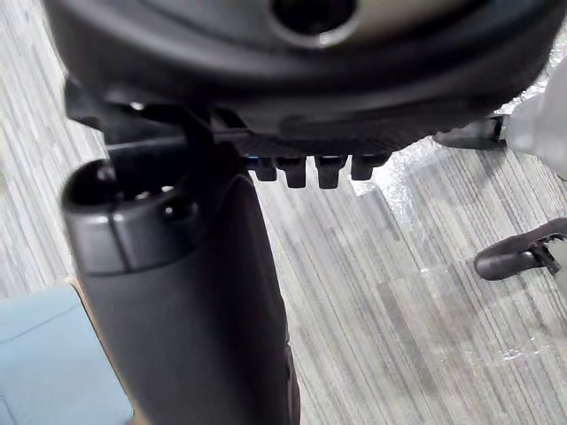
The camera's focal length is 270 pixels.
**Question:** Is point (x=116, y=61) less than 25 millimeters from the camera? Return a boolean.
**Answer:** False

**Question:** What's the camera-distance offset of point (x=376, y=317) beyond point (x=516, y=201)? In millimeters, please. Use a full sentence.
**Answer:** Taking point (x=516, y=201) as the reference, point (x=376, y=317) is farther away by 106 millimeters.

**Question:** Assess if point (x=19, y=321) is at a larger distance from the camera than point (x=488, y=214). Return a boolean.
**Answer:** True

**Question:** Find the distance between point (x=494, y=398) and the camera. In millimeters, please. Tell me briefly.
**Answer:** Measured from the camera, point (x=494, y=398) is 596 millimeters away.

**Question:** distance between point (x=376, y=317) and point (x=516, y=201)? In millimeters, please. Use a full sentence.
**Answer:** The segment joining point (x=376, y=317) and point (x=516, y=201) has a length of 385 millimeters.

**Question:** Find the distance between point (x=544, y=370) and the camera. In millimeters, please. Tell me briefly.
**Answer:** The photo places point (x=544, y=370) at a depth of 560 millimeters.

